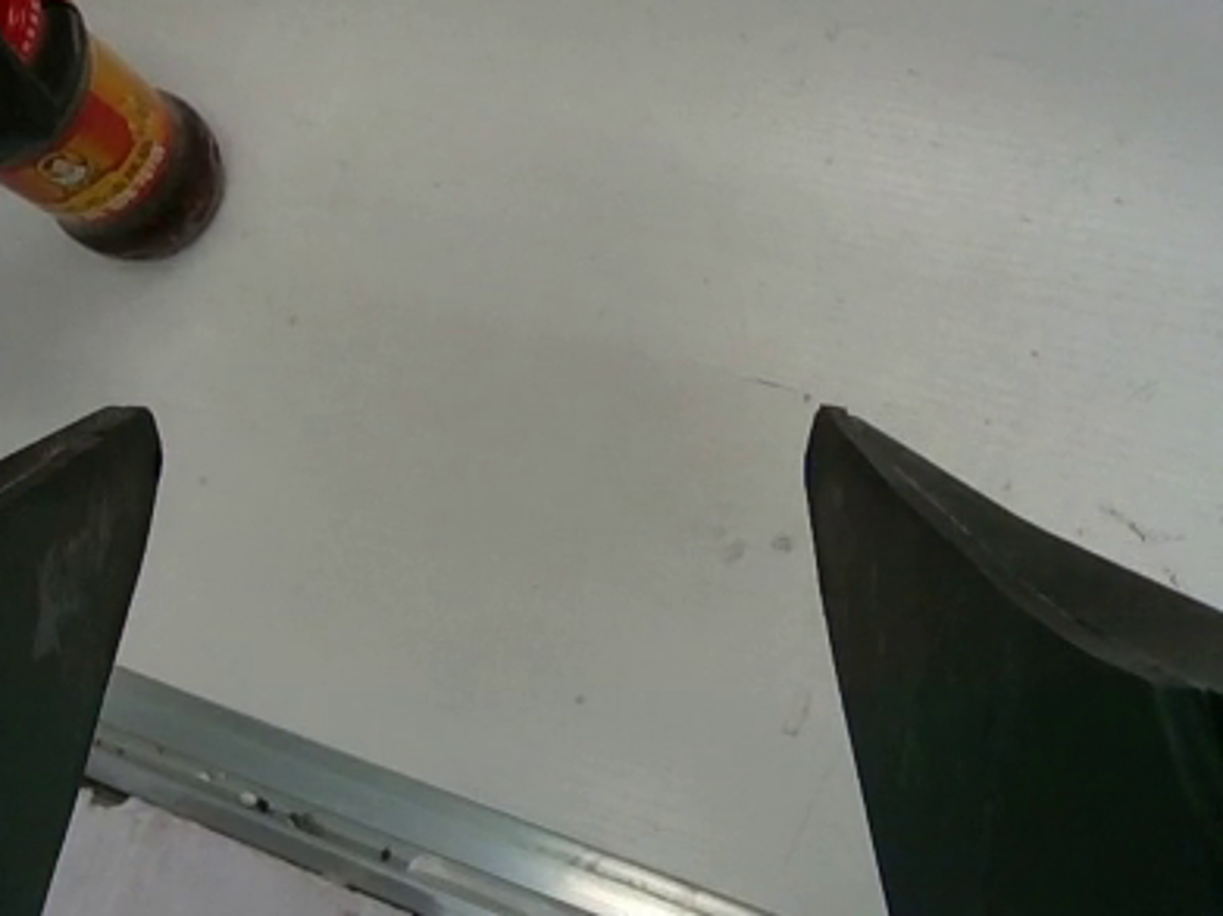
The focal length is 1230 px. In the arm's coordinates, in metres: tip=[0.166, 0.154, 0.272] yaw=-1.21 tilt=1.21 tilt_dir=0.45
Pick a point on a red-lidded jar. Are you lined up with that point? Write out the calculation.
Red-lidded jar: pixel (129, 173)
Going straight down, the gripper lands at: (697, 605)
Gap right in the image ~ -0.183 m
Gap up in the image ~ 0.142 m
Image right, in the arm's axes = (cos(yaw), sin(yaw)) = (cos(-1.21), sin(-1.21)) = (0.353, -0.936)
Image up, in the arm's axes = (-sin(yaw), cos(yaw)) = (0.936, 0.353)
Move = gap right * image right + gap up * image up = -0.183 * (0.353, -0.936) + 0.142 * (0.936, 0.353) = (0.068, 0.221) m
Target = tip + move = (0.166, 0.154) + (0.068, 0.221) = (0.234, 0.375) m
Length of the move = sqrt(0.068**2 + 0.221**2) = 0.231 m
Lined up (within 0.02 m)? 0.231 >= 0.02, so no
